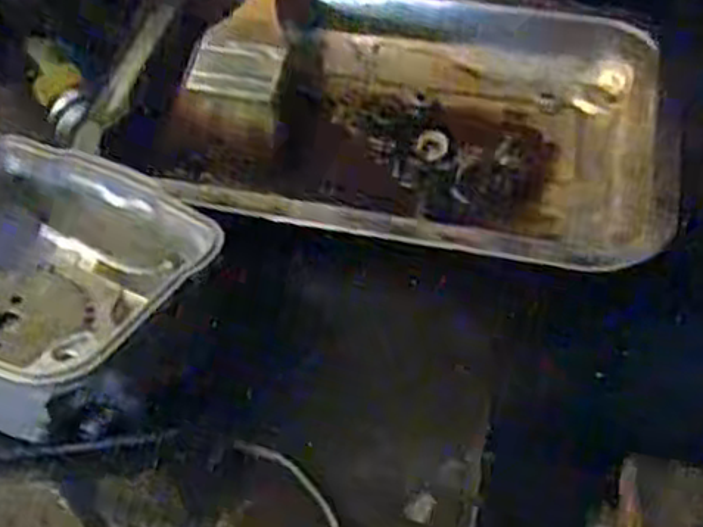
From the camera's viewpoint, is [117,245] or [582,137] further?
[582,137]

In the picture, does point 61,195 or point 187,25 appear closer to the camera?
point 61,195

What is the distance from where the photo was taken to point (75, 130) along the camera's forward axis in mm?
466

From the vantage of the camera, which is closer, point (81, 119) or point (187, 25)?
point (81, 119)

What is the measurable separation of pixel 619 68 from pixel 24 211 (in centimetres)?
29.7

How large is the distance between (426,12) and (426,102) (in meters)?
0.070

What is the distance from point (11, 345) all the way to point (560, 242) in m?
0.233

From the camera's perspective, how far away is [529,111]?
53.1cm

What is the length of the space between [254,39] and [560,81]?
15.8cm

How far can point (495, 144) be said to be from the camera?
1.676ft

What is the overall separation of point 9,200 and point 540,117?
256 mm

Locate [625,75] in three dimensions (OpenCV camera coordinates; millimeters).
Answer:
(136, -93, 532)

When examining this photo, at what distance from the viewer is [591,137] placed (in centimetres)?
51.1

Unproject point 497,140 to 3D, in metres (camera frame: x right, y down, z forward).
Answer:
(0.070, -0.059, 0.512)

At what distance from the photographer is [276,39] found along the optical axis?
51.8cm

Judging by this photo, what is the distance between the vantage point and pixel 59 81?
0.470 m

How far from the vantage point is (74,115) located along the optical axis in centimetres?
46.9

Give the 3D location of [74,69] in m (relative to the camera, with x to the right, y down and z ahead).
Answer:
(-0.126, -0.088, 0.477)

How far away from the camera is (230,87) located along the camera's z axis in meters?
0.506

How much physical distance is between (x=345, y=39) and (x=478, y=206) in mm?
141

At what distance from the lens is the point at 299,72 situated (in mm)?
539
